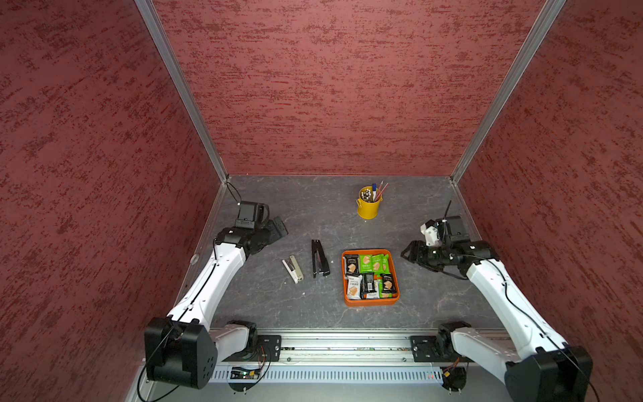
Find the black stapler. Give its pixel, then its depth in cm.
(320, 266), 90.8 cm
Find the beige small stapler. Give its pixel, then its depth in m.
(295, 272), 0.889 m
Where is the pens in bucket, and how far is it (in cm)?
(373, 194), 104.0 cm
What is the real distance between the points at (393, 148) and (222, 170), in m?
0.84
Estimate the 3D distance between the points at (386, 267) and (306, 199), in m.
0.47
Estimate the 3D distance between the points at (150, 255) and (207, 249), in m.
0.23
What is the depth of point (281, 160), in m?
1.19
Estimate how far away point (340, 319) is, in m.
0.81
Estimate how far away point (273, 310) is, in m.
0.83
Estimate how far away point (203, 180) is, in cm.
108.1
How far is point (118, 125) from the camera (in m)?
0.64
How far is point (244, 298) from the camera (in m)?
0.85
